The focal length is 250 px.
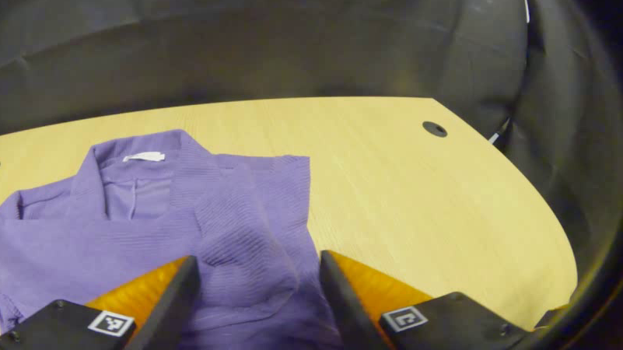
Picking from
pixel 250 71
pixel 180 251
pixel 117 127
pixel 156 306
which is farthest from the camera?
pixel 250 71

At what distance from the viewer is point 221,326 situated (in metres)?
0.132

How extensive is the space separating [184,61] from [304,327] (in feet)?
1.465

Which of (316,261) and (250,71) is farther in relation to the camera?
(250,71)

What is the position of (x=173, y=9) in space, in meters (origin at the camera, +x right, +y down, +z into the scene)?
(-0.196, -0.292, 0.258)

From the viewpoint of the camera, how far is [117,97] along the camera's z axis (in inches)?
13.23

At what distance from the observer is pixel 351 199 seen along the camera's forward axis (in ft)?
0.853

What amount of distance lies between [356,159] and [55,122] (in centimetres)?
58.8

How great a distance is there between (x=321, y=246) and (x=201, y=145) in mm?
207

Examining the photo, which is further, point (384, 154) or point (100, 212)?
point (384, 154)

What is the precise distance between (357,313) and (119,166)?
0.289 metres

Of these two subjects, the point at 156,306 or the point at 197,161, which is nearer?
the point at 156,306

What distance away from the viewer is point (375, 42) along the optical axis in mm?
407

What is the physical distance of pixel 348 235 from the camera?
8.82 inches

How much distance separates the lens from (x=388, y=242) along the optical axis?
0.223 metres

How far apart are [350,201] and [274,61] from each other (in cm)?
31.0

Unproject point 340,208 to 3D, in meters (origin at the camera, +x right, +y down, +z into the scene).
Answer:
(0.030, 0.038, 0.248)

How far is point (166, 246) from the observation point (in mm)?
174

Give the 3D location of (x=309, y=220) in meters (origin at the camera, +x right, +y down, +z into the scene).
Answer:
(-0.001, 0.048, 0.230)

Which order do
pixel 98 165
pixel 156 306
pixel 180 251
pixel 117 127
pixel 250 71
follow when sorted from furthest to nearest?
pixel 250 71, pixel 117 127, pixel 98 165, pixel 180 251, pixel 156 306

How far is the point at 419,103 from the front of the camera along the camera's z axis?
1.719 feet

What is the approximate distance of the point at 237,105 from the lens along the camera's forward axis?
1.268 feet

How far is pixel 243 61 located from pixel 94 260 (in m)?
0.400
